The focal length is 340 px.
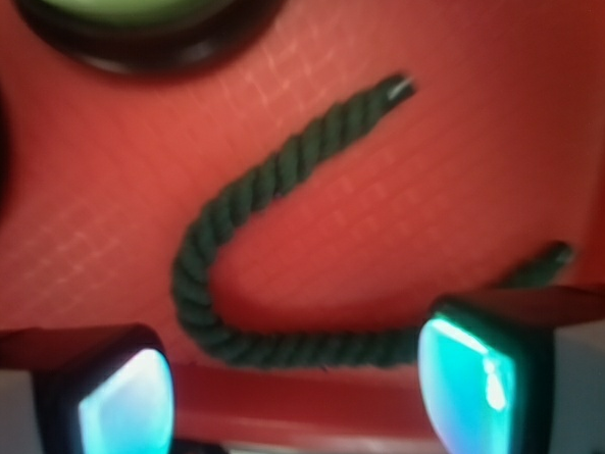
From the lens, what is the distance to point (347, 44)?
0.104 metres

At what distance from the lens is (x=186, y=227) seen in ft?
0.349

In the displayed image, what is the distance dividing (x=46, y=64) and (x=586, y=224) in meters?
0.198

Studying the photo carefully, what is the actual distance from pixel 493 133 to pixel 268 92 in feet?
0.257

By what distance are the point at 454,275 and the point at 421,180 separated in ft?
0.124

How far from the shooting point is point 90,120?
0.319ft

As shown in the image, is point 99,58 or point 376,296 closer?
point 99,58

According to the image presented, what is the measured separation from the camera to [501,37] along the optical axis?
11.0cm

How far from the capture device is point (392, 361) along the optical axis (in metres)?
0.116

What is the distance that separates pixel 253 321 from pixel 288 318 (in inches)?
0.47

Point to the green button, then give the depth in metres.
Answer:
[123,1], 0.072 metres

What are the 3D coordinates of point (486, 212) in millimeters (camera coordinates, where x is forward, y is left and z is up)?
(120, -66, 5)

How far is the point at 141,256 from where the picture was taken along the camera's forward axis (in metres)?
0.107

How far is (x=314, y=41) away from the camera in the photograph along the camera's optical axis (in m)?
0.102

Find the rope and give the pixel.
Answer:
(193,280)

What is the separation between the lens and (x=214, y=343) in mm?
106

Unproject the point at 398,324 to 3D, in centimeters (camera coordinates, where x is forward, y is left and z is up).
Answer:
(12.3, -3.5, -3.6)
